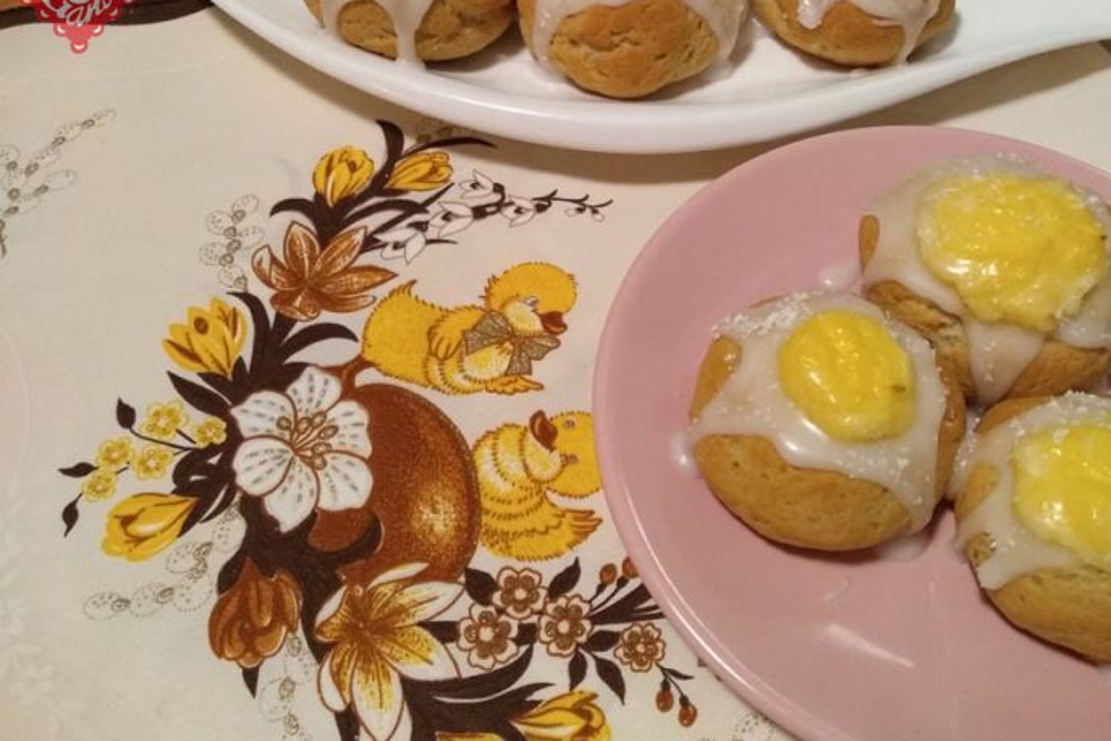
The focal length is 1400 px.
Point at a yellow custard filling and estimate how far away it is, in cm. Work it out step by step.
Location: (1013, 246)
Opposite edges: (917, 212), (1103, 279)
Apparent size = √((1103 - 917)² + (279 - 212)²) = 198 px
True size ≈ 5.4 cm
Distance = focal length × true size / apparent size = 1400 × 5.4 / 198 = 38.2 cm
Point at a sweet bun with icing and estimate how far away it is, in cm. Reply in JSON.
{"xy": [1100, 526], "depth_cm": 34.6}
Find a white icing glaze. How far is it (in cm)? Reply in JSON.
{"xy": [1047, 555], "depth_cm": 34.9}
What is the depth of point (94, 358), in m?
0.425
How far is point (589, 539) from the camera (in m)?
0.398
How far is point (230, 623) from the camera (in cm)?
37.6
